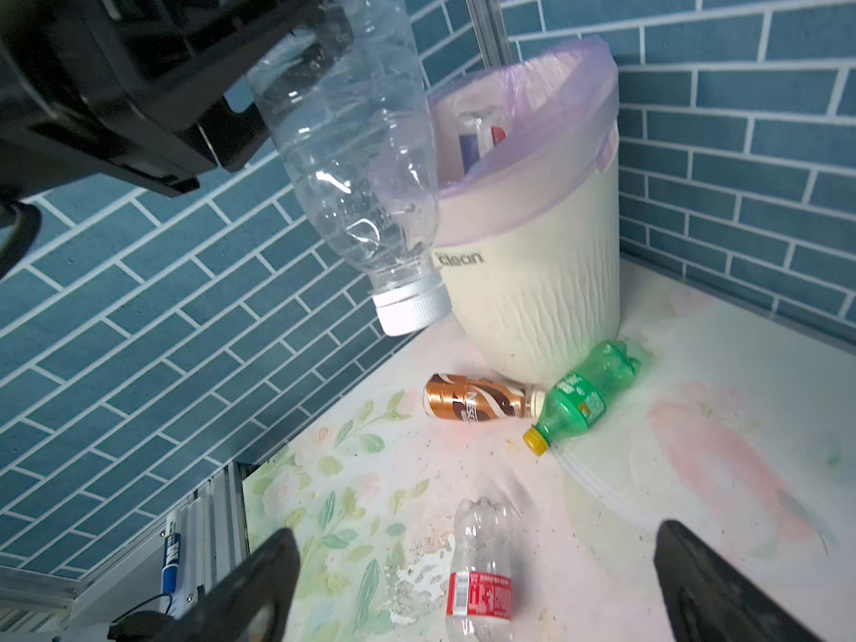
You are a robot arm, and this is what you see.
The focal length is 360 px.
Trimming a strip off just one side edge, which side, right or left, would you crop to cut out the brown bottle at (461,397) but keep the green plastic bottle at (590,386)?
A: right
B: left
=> B
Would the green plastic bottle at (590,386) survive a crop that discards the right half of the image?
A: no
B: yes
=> A
